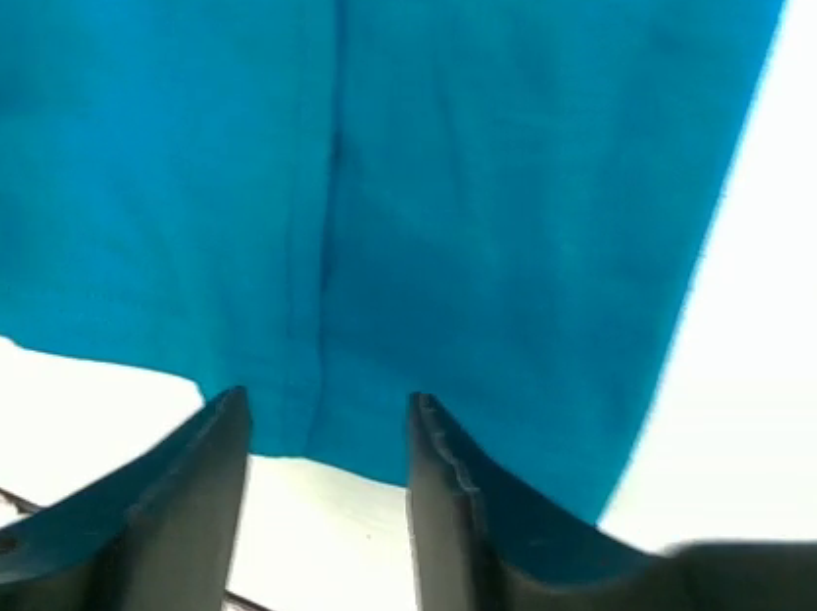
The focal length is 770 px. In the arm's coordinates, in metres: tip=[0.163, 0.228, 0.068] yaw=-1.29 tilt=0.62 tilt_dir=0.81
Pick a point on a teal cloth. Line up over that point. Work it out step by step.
Teal cloth: pixel (359, 140)
Where the gripper would land: (400, 328)
Offset right in the picture ≈ -0.011 m
Offset up in the picture ≈ 0.047 m
Picture right, in the arm's axes = (cos(yaw), sin(yaw)) = (cos(-1.29), sin(-1.29)) = (0.277, -0.961)
Picture up, in the arm's axes = (-sin(yaw), cos(yaw)) = (0.961, 0.277)
Move = offset right · picture right + offset up · picture up = -0.011 · (0.277, -0.961) + 0.047 · (0.961, 0.277) = (0.042, 0.024) m
Goal = tip + move = (0.163, 0.228) + (0.042, 0.024) = (0.205, 0.252) m
Length of the move = √(0.042² + 0.024²) = 0.048 m
Lined up to begin with (within 0.02 m)? 0.048 ≥ 0.02, so no
